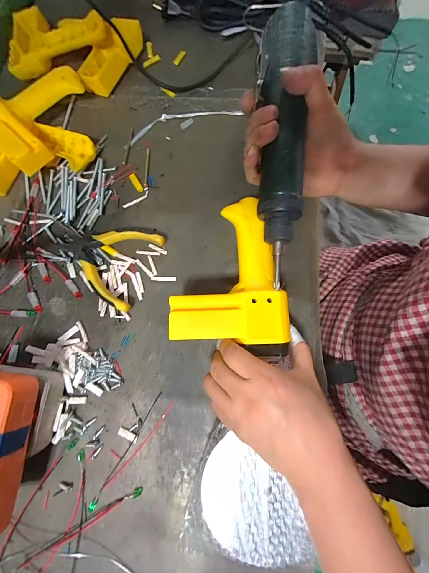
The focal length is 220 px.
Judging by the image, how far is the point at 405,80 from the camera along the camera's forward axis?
3.915 feet

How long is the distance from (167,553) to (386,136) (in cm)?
178.3

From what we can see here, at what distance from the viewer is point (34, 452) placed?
8.49 inches

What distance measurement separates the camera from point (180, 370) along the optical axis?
0.247 meters

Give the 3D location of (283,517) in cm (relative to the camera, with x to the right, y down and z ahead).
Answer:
(6.2, 20.7, 19.9)

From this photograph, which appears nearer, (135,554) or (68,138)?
(135,554)

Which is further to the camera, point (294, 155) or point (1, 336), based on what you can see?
point (1, 336)

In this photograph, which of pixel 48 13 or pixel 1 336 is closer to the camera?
pixel 1 336

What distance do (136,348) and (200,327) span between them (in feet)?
0.312

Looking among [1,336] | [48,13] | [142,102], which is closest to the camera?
[1,336]

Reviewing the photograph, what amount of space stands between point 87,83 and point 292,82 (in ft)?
1.039

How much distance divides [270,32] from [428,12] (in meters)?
2.158

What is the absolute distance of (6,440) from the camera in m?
0.185

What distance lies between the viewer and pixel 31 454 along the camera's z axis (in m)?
0.214

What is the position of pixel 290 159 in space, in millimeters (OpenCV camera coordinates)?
(67, -112, 192)

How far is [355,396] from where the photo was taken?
0.268 meters

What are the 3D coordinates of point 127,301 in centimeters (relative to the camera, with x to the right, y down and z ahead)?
(-10.3, 1.7, 26.4)

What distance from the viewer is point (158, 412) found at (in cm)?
23.8

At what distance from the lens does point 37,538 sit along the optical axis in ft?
0.713

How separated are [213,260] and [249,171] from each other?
0.344ft

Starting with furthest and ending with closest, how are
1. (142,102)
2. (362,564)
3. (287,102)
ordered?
(142,102)
(287,102)
(362,564)

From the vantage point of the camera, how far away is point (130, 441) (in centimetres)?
23.3

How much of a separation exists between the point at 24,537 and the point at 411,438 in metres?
0.384
